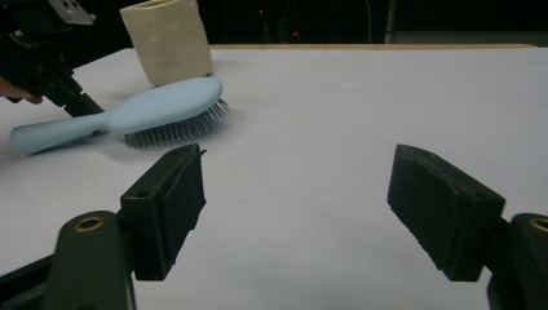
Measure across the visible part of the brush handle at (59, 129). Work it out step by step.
True span ≈ 2.4 cm
Opposite edges: (58, 120), (62, 143)
Apparent span = sqrt((62 - 58)^2 + (143 - 120)^2) = 23 px
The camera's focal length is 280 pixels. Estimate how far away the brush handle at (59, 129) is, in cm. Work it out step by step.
Distance from the camera = focal length * true span / apparent span = 280 * 2.4 / 23 = 29.2 cm
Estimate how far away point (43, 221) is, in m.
0.21
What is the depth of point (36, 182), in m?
0.25
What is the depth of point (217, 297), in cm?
14.2
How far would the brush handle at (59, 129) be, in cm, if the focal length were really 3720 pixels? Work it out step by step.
Distance from the camera = focal length * true span / apparent span = 3720 * 2.4 / 23 = 388.2 cm
